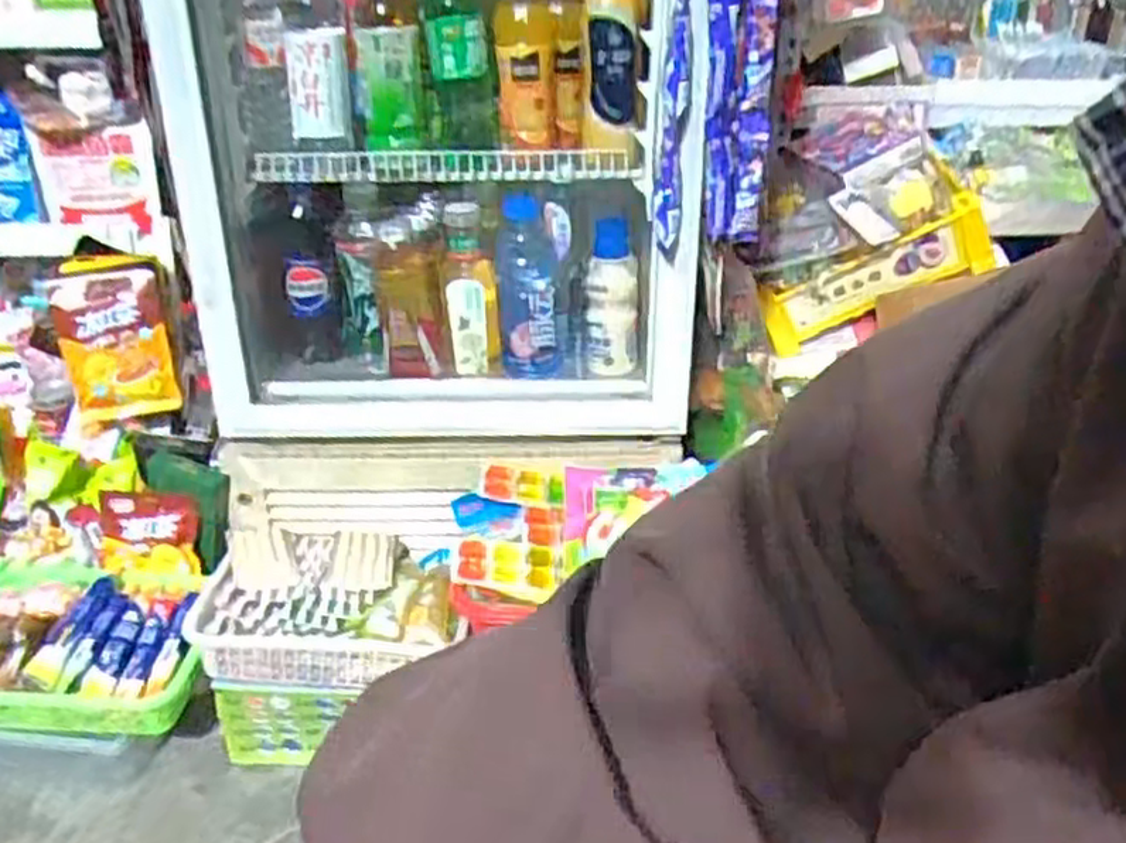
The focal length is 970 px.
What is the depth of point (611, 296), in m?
1.101
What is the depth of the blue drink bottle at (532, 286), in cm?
112.7
